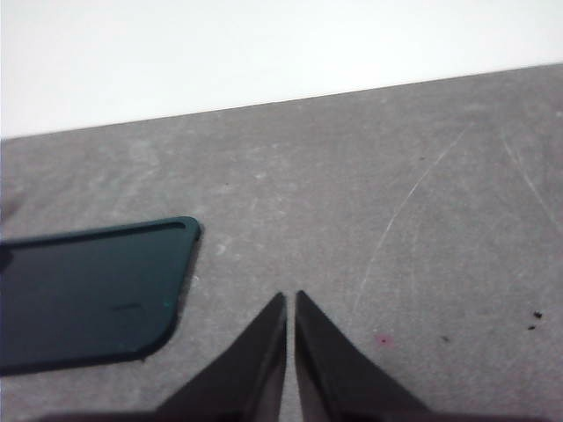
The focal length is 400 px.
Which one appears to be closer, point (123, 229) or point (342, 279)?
point (342, 279)

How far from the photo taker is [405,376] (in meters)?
0.226

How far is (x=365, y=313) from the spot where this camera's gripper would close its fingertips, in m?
0.161

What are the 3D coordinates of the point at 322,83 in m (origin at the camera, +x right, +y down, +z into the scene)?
(0.058, -0.216, 0.679)

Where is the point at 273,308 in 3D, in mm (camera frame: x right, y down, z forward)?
(-4, 27, 109)

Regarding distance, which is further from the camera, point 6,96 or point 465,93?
point 6,96

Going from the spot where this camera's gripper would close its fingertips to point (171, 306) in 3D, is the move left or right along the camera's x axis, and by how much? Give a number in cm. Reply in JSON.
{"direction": "left", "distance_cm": 8.8}

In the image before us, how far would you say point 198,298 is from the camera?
305mm

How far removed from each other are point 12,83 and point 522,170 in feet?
2.536

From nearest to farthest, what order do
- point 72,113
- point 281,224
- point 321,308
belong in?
point 321,308, point 281,224, point 72,113

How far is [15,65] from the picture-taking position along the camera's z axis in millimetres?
658

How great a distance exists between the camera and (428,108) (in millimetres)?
572

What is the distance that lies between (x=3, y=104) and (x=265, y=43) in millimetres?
470

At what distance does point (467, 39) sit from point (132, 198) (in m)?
0.569

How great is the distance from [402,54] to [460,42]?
0.306ft

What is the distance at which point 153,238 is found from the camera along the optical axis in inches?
14.88

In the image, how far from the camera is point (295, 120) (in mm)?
608

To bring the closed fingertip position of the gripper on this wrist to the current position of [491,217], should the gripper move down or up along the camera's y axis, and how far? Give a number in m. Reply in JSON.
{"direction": "up", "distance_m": 0.023}

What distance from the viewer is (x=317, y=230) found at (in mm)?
359

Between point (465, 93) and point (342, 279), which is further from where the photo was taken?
point (465, 93)

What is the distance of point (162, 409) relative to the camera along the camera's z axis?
0.067m

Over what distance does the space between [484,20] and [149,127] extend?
56.9 centimetres

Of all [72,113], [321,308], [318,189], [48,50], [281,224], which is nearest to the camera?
[321,308]

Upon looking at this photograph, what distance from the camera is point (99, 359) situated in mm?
265

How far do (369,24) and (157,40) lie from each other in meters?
0.338

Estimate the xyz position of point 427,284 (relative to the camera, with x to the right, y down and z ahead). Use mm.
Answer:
(100, 53, 284)

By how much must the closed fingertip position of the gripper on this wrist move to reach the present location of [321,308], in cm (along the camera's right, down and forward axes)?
(2.2, 4.0, 15.6)
